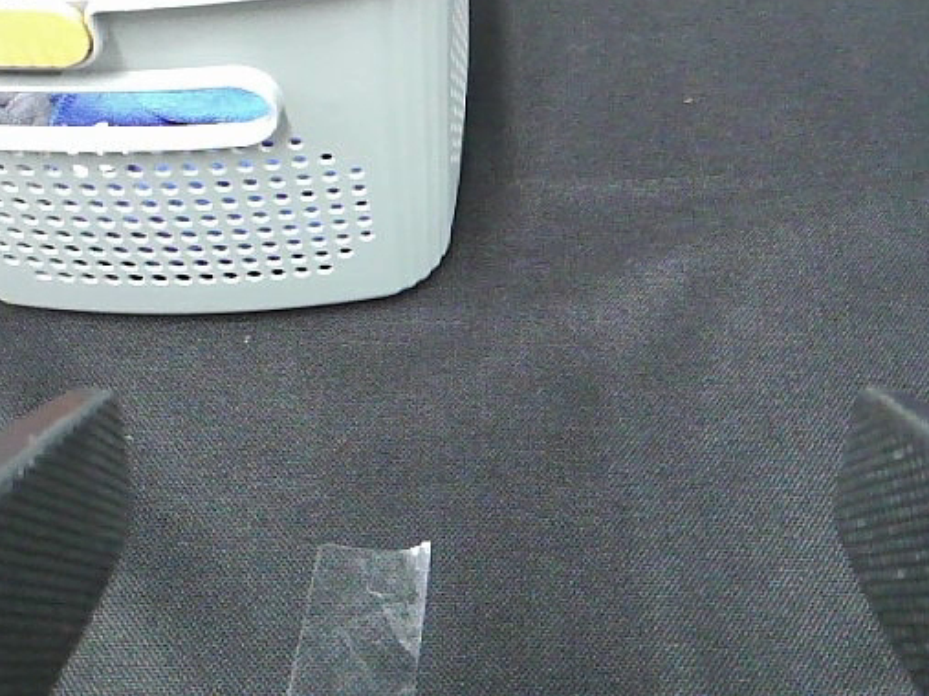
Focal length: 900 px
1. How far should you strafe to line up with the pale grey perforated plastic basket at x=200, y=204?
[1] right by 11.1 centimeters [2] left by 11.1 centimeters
2
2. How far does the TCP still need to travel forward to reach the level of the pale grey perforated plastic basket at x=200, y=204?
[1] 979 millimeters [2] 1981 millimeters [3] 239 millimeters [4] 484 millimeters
3
